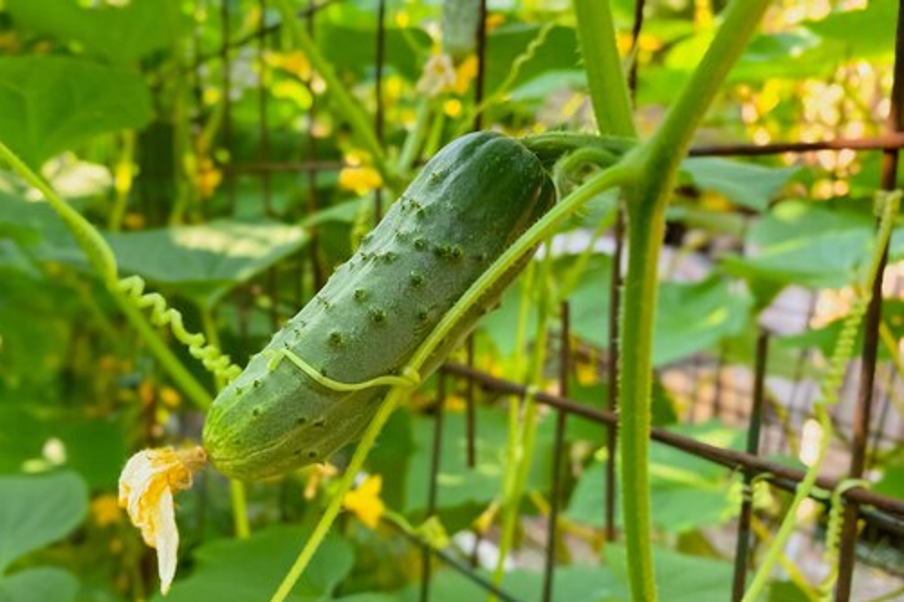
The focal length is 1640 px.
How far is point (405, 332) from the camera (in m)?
0.373
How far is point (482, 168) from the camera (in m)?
0.384
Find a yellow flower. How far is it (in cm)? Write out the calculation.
Position in the image: (159, 500)
Edge pixels: (159, 449), (163, 593)
Span in pixels = √((163 − 159)² + (593 − 449)²) = 144 px
Real span ≈ 3.2 cm
Depth = focal length × real span / span in pixels = 1640 × 3.2 / 144 = 36.4 cm
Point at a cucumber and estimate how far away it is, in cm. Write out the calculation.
Position in the image: (379, 309)
Edge pixels: (228, 474), (527, 150)
Span in pixels = √((527 − 228)² + (474 − 150)²) = 441 px
Real span ≈ 10.2 cm
Depth = focal length × real span / span in pixels = 1640 × 10.2 / 441 = 37.9 cm
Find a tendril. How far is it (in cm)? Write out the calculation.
Position in the image: (338, 384)
Edge pixels: (269, 363), (419, 383)
Span in pixels = √((419 − 269)² + (383 − 363)²) = 151 px
Real span ≈ 3.5 cm
Depth = focal length × real span / span in pixels = 1640 × 3.5 / 151 = 38.0 cm
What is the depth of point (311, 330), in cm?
37.8
